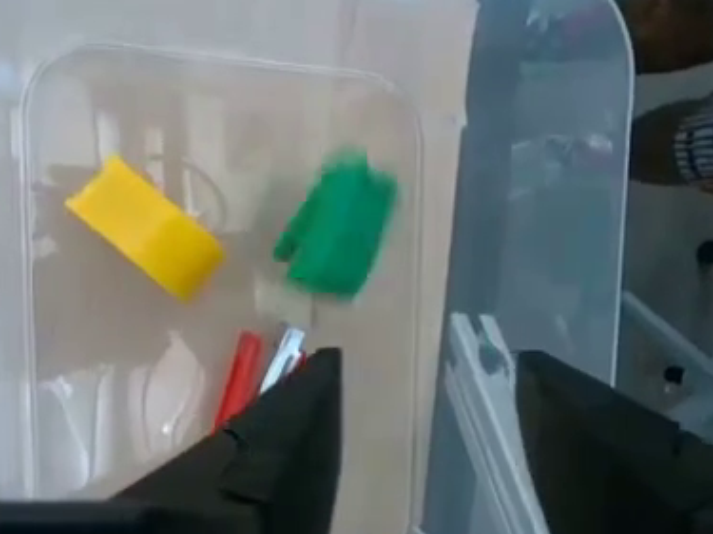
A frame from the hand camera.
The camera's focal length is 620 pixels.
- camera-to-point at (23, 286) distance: 167 mm
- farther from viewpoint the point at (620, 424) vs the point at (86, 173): the point at (86, 173)
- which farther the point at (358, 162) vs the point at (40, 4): the point at (358, 162)
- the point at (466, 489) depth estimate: 207 mm
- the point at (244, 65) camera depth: 185 mm
